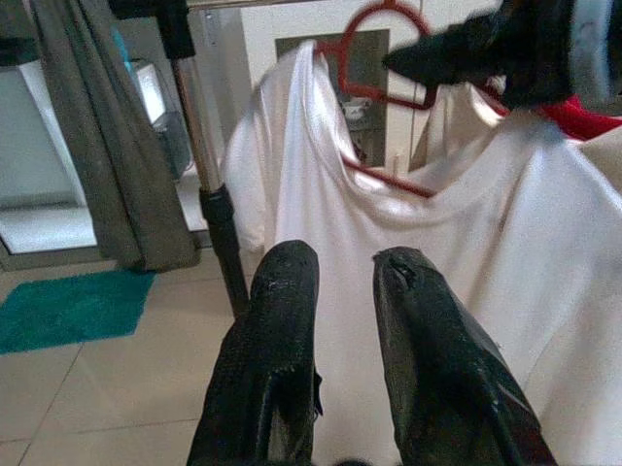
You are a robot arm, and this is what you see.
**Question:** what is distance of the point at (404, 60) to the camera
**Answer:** Maybe 9.9in.

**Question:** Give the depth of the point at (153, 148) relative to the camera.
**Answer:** The point at (153, 148) sits about 42.4in away.

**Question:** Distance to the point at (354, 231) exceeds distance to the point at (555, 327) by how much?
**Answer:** The point at (354, 231) is 3.3in farther back.

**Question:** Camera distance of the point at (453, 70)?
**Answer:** It's 9.2in away.

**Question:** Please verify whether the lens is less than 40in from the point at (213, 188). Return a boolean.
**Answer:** True

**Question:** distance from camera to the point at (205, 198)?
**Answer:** The depth is 15.6in.

